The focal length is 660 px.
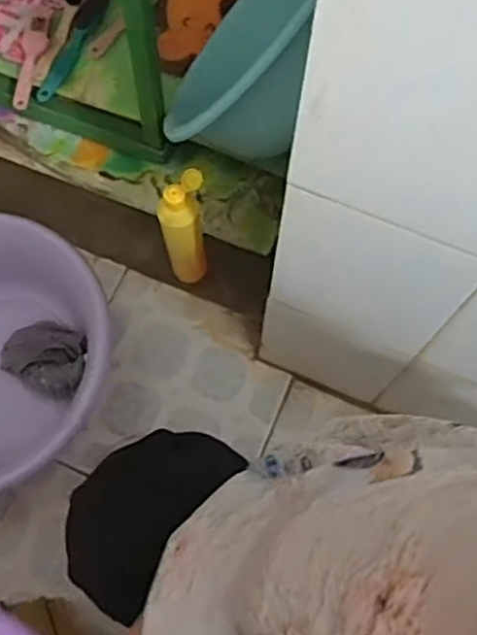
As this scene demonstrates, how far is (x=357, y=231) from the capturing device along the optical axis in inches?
21.01

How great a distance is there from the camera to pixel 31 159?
3.490 ft

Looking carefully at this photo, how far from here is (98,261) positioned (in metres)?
0.99

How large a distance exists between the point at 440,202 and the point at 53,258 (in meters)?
0.54

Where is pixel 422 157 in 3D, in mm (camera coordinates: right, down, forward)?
(125, -109, 443)

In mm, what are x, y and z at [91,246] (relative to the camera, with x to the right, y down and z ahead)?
(-242, -119, 1096)

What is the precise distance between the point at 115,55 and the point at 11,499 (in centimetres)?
69.4

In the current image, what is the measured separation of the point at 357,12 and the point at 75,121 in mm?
808

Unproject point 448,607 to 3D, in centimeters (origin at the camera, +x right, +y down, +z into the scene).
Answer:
(6.6, 9.0, 21.2)

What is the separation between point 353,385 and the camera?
2.912 ft

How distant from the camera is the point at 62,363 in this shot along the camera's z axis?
0.94 m

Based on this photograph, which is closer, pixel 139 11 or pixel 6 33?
pixel 139 11

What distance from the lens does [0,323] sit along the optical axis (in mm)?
1019

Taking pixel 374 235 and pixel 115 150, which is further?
pixel 115 150

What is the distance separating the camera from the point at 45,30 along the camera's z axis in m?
1.05

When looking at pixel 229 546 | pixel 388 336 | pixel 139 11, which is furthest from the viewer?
pixel 139 11

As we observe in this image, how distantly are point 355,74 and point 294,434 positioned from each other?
63.2cm

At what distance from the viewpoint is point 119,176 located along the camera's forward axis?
1051mm

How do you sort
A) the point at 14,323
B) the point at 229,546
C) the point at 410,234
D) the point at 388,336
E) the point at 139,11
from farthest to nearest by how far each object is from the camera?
the point at 14,323 → the point at 139,11 → the point at 388,336 → the point at 410,234 → the point at 229,546

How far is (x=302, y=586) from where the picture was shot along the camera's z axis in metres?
0.29

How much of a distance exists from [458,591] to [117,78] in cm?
100.3

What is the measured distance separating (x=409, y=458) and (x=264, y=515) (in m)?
0.08

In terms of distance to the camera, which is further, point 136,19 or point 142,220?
point 142,220
